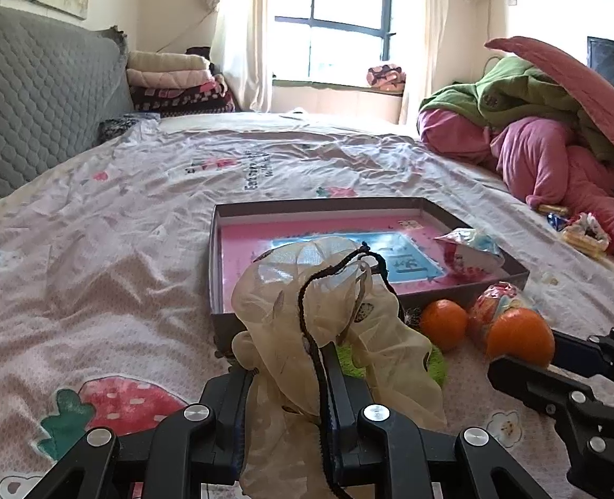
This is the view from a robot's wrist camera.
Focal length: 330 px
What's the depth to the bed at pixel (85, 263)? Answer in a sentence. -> Seen from the camera, the bed at pixel (85, 263) lies at a depth of 28.8 cm.
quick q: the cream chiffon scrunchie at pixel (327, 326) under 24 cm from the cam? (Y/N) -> Y
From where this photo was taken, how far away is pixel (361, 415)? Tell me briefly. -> Measured from the camera, pixel (361, 415) is 7.6 cm away.
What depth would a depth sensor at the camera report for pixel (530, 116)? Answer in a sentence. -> From where the picture was taken, pixel (530, 116) is about 70.1 cm away.
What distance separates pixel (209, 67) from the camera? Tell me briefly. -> The scene depth at pixel (209, 67) is 184.2 cm.
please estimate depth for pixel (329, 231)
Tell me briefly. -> Pixel (329, 231) appears at a camera distance of 40.5 cm.
